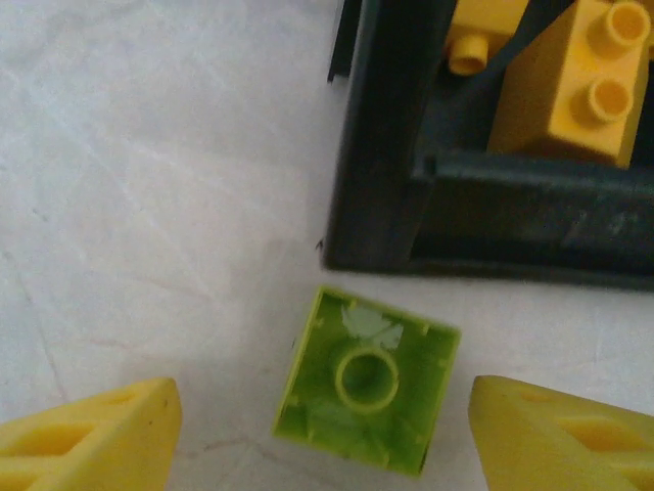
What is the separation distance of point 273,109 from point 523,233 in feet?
0.230

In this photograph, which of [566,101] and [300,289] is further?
[300,289]

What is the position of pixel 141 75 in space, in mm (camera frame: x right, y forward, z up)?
(-47, 105, 45)

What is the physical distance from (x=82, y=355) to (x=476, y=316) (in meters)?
0.101

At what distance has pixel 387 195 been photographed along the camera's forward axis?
62mm

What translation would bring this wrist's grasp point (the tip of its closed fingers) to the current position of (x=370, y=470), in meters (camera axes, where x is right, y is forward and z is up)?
(0.012, 0.009, -0.022)

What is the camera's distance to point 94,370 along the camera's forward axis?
97 millimetres

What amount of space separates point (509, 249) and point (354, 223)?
1.10 inches

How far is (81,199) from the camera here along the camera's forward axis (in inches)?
3.96

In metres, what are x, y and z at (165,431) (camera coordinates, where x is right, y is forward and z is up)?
(-0.033, 0.085, -0.039)

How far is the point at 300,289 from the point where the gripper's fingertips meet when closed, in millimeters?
27

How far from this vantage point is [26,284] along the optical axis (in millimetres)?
98

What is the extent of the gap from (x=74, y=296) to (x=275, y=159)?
0.061 metres

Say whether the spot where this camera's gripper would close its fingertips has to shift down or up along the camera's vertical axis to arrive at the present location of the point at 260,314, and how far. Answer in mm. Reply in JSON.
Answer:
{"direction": "up", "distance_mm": 18}

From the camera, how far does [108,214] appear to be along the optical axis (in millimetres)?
101

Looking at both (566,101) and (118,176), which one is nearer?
(566,101)

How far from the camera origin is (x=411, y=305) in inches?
4.17

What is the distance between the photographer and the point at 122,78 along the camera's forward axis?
0.104 metres

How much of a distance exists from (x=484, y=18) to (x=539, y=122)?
29 mm

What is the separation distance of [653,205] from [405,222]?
4.1 cm

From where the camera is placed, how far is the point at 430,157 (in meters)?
0.061

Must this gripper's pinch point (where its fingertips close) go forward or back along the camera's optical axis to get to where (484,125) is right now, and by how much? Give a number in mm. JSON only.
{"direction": "forward", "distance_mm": 17}

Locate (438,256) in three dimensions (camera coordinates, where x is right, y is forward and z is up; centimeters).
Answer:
(2.1, 7.1, -0.2)

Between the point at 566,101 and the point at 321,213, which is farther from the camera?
the point at 321,213

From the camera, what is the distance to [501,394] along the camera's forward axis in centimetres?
7.9
